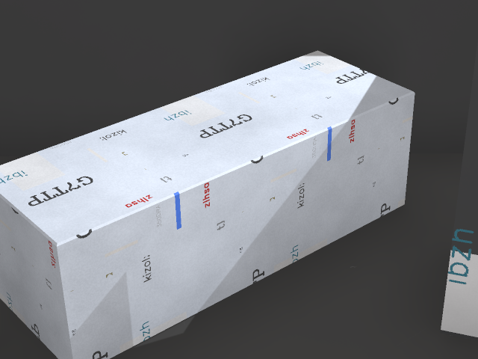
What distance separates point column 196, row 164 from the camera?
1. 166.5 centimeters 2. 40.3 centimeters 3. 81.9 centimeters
2
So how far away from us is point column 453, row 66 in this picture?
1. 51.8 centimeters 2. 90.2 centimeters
1
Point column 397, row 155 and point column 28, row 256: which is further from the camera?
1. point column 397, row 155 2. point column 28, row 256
1
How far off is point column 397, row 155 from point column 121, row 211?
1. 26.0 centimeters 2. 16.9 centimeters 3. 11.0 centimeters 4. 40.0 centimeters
2
